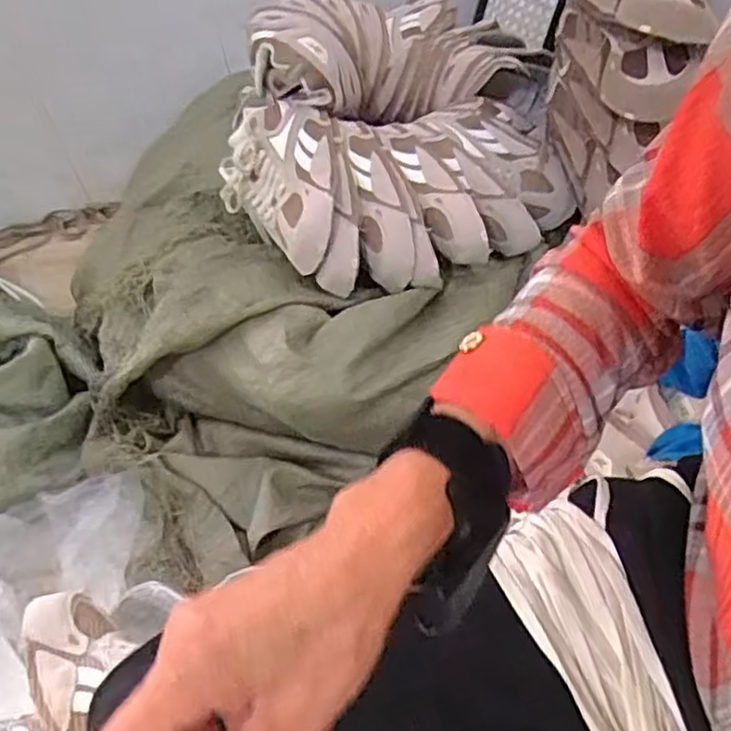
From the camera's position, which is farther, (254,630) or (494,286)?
(494,286)

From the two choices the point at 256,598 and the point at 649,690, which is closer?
the point at 256,598

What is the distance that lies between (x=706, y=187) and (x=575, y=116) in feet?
1.982

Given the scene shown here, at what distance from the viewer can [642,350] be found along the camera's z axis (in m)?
0.341

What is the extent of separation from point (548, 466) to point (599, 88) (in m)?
0.563

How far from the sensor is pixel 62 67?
125.0cm

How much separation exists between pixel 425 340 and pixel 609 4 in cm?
39.8

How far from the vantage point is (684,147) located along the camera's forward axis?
0.271 metres

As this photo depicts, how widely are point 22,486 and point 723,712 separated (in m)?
0.786

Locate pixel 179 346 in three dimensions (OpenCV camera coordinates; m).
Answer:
(-0.206, -0.022, 0.819)

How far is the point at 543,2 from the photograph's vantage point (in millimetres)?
1227

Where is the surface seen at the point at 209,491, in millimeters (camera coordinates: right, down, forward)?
(-176, 144, 847)

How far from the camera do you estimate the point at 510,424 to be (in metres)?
0.303

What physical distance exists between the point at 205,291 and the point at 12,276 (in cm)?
54.4

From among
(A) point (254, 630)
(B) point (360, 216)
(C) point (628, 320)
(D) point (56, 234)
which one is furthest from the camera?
(D) point (56, 234)

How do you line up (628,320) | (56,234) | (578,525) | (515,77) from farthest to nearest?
(56,234) > (515,77) > (578,525) > (628,320)

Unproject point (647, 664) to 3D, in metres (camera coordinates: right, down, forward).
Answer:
(0.140, 0.149, 0.351)

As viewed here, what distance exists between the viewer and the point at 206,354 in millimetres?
834

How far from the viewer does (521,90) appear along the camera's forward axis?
1.063 meters

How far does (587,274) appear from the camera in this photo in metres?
0.331

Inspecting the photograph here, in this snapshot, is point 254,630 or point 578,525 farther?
point 578,525

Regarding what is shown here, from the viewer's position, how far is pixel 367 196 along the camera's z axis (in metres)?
0.809

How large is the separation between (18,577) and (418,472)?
2.360 feet
